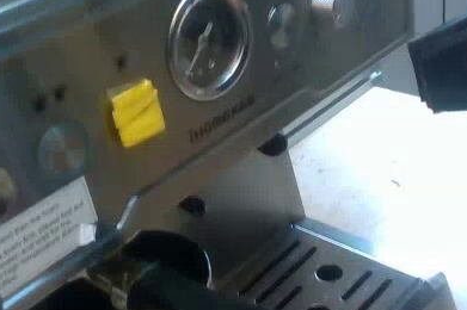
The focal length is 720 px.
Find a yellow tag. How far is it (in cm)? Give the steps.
Pixel: (136, 110)
Opposite edges: (127, 85), (144, 141)
Size in pixels = √((144 - 127)² + (141 - 85)²) = 59 px
Real size ≈ 2.1 cm
Distance from the camera = focal length × real size / size in pixels = 720 × 2.1 / 59 = 25.6 cm
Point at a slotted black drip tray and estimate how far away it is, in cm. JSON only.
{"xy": [351, 295], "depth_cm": 47.6}
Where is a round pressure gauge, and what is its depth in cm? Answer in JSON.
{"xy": [210, 41], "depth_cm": 27.6}
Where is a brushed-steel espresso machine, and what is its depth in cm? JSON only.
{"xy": [17, 38], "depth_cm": 21.4}
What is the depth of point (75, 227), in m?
0.251
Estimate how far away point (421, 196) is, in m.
0.654
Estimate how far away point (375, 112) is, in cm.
79.3
